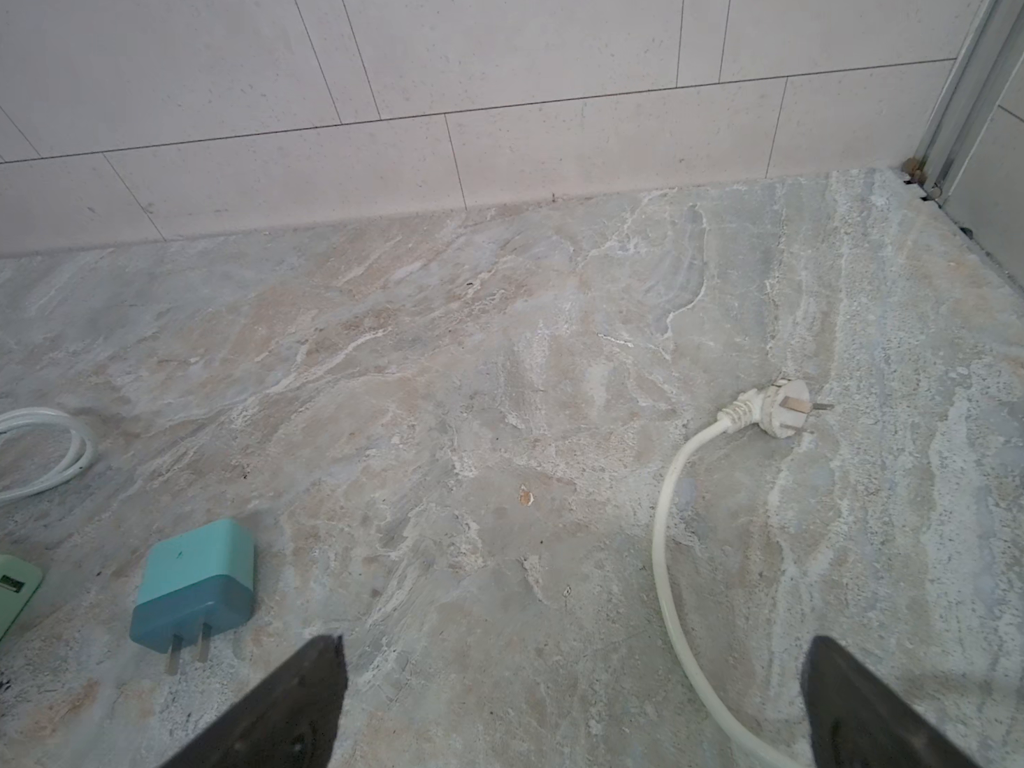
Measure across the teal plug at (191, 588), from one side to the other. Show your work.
Actual size ≈ 5.0 cm
Edge pixels: (172, 537), (209, 636)
Size in the image = √((209 − 172)² + (636 − 537)²) = 106 px
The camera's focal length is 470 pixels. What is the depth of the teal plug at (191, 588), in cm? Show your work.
Distance = focal length × actual size / size in the image = 470 × 5.0 / 106 = 22.2 cm
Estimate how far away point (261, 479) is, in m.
0.286
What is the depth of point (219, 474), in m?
0.291
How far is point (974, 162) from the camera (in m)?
0.431
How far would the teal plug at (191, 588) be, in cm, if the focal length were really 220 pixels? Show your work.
Distance = focal length × actual size / size in the image = 220 × 5.0 / 106 = 10.4 cm
